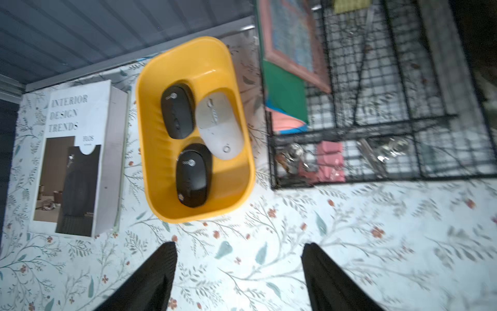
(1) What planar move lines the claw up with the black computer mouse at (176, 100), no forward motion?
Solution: Left 0.111 m, up 0.028 m
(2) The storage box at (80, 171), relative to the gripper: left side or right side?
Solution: Left
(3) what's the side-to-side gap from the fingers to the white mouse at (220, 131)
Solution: Left 0.033 m
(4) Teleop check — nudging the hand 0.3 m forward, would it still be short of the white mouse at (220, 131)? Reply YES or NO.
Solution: NO
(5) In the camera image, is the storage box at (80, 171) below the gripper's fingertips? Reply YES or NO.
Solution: NO
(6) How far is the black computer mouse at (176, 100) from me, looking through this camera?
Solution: ~0.296 m
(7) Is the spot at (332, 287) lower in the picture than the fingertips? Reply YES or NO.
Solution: YES
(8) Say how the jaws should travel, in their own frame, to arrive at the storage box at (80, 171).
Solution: Left 0.298 m, down 0.084 m, forward 0.207 m
